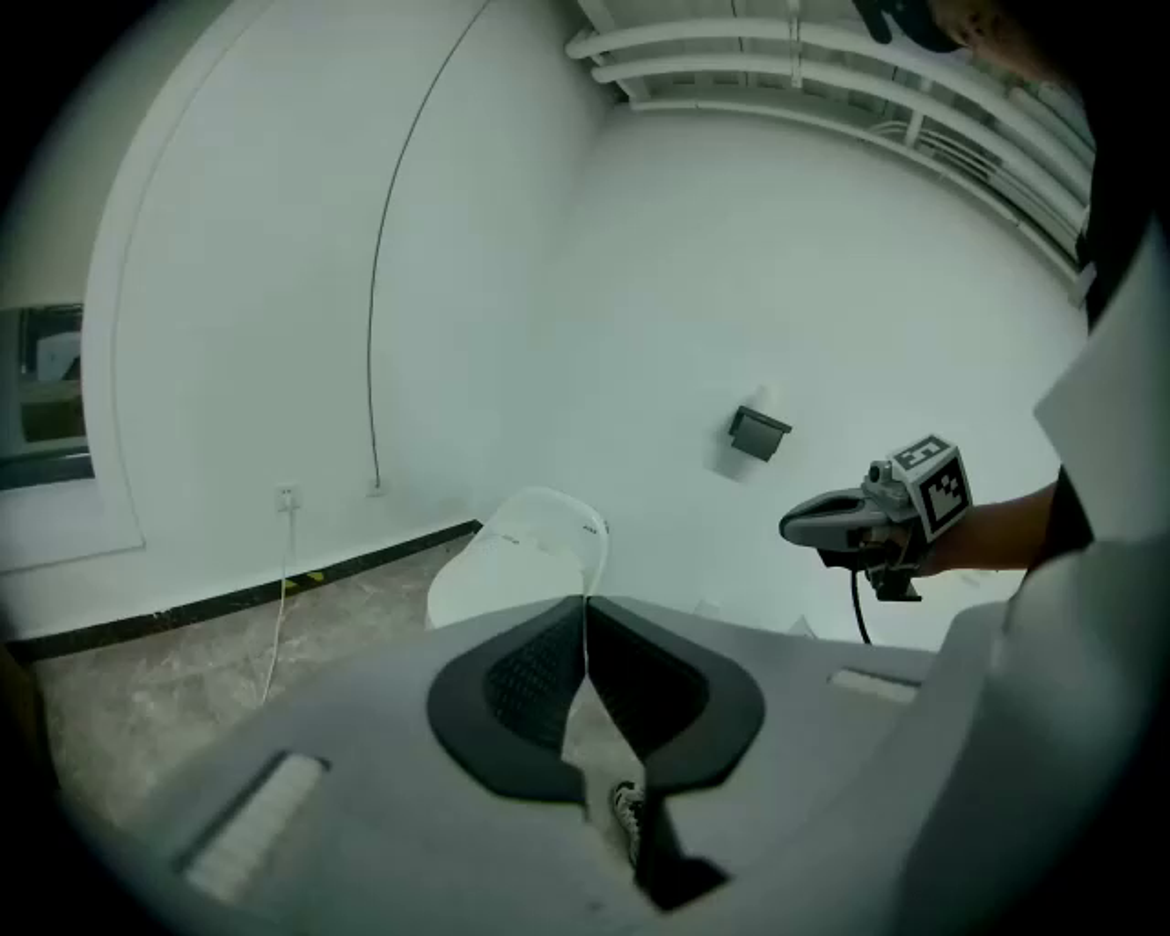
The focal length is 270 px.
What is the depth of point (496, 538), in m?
0.875
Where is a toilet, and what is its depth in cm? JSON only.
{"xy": [523, 547], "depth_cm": 87.6}
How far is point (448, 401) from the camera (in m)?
1.108
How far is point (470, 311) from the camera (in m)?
1.001
